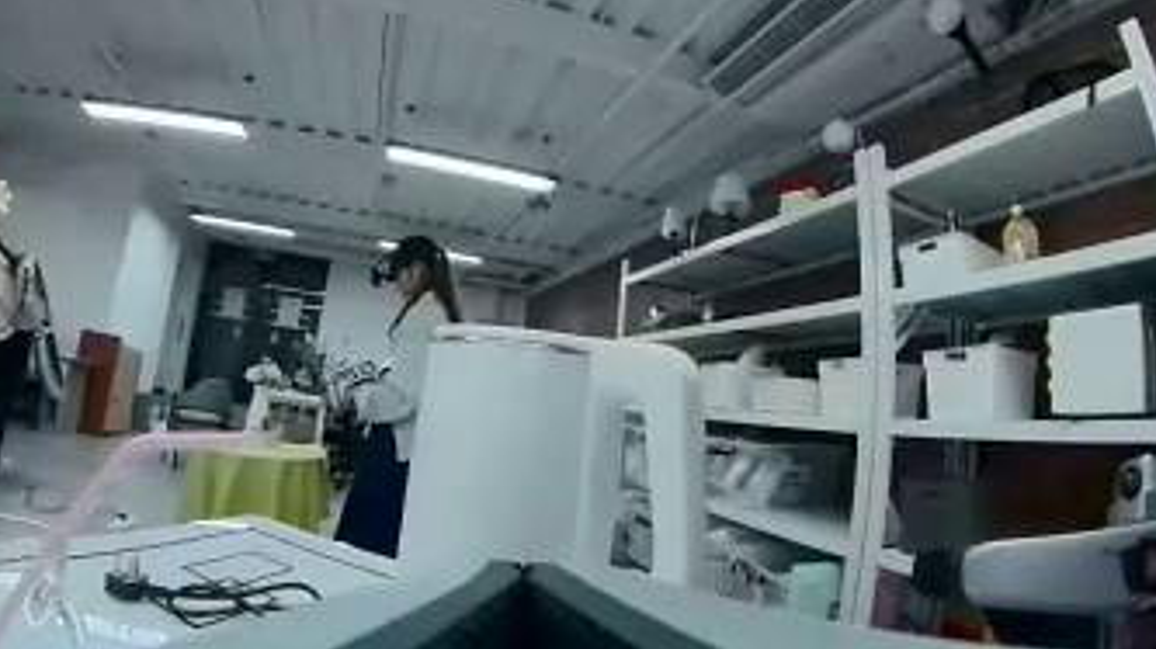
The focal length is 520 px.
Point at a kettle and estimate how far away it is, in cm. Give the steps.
Position in the image: (515, 439)
Edges: (413, 445), (704, 462)
Span in pixels = √((704 - 413)² + (462 - 445)²) = 291 px
Actual span ≈ 17.0 cm
Distance from the camera = focal length · actual span / span in pixels = 520 · 17.0 / 291 = 30.4 cm
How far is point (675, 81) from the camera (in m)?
2.67
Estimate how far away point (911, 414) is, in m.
1.65
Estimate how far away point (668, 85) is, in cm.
270.7
